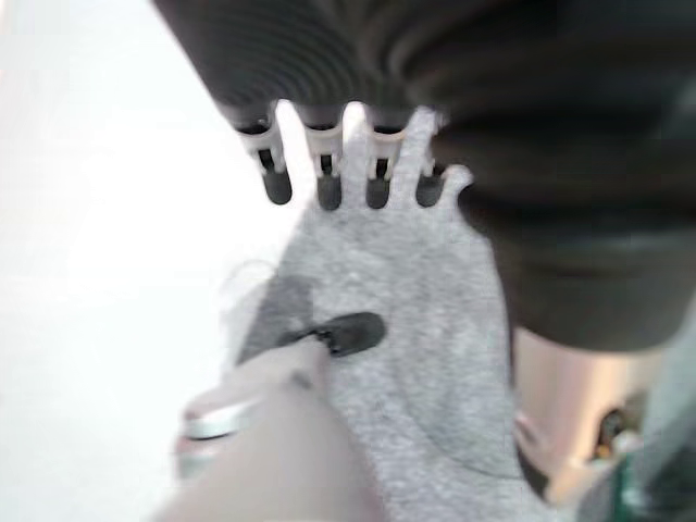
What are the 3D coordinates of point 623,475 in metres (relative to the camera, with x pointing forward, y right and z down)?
(0.617, 0.490, 0.360)

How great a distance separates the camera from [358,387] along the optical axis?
599 mm

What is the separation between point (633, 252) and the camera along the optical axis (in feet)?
0.146

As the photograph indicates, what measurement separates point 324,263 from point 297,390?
1.246 ft

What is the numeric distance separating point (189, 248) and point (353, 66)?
619 mm

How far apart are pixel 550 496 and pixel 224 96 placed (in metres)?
0.133

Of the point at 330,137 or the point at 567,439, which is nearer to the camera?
the point at 567,439

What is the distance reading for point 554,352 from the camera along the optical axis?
2.50 inches

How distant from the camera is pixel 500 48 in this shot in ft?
0.141

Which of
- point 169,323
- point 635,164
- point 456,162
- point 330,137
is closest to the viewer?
point 635,164

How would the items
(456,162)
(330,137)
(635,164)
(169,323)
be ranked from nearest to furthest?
1. (635,164)
2. (456,162)
3. (330,137)
4. (169,323)

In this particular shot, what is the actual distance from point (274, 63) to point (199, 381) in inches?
24.51

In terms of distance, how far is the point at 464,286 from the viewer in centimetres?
63.4

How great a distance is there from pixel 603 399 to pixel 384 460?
600mm

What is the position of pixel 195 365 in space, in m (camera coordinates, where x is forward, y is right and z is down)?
(0.590, -0.281, 0.150)

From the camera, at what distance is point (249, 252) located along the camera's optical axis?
611 mm

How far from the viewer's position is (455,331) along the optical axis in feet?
2.048

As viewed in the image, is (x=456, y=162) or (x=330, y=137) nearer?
(x=456, y=162)

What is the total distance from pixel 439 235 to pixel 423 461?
1.337 ft

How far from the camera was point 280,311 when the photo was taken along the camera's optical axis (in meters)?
0.599

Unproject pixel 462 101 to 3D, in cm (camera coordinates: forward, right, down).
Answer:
(5.2, 1.6, -2.7)

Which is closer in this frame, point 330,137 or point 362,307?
point 330,137

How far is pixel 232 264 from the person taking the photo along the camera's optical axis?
607mm
